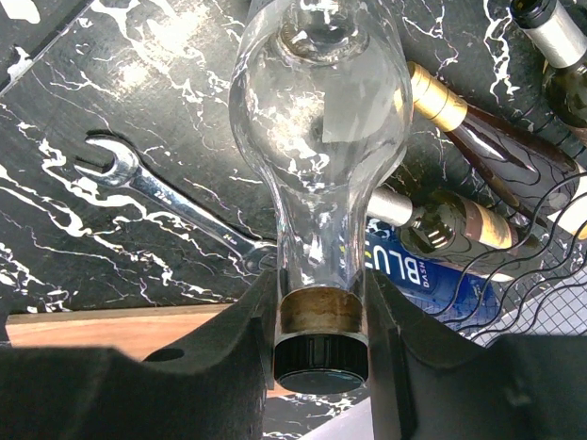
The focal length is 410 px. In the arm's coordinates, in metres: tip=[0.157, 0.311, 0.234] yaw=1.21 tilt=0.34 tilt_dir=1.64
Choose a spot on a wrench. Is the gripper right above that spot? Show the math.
Wrench: at (128, 175)
Spot straight below the gripper: (234, 59)
Offset right in the image ≈ -0.098 m
Offset up in the image ≈ -0.080 m
Image right, in the arm's axes = (cos(yaw), sin(yaw)) = (cos(1.21), sin(1.21)) = (0.353, 0.936)
Image up, in the arm's axes = (-sin(yaw), cos(yaw)) = (-0.936, 0.353)
Move = offset right × image right + offset up × image up = -0.098 × (0.353, 0.936) + (-0.080) × (-0.936, 0.353) = (0.040, -0.120) m
Goal = tip + move = (0.157, 0.311) + (0.040, -0.120) = (0.197, 0.191) m
Length of the move = √(0.040² + (-0.120)²) = 0.126 m
Lined up (within 0.02 m)? 0.126 ≥ 0.02, so no
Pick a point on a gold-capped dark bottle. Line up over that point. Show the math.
Gold-capped dark bottle: at (519, 164)
Spot straight below the gripper: (234, 59)
Offset right in the image ≈ 0.235 m
Offset up in the image ≈ -0.097 m
Image right, in the arm's axes = (cos(yaw), sin(yaw)) = (cos(1.21), sin(1.21)) = (0.353, 0.936)
Image up, in the arm's axes = (-sin(yaw), cos(yaw)) = (-0.936, 0.353)
Move = offset right × image right + offset up × image up = 0.235 × (0.353, 0.936) + (-0.097) × (-0.936, 0.353) = (0.174, 0.186) m
Goal = tip + move = (0.157, 0.311) + (0.174, 0.186) = (0.331, 0.497) m
Length of the move = √(0.174² + 0.186²) = 0.255 m
Lined up before moving (within 0.02 m)? 0.255 ≥ 0.02, so no
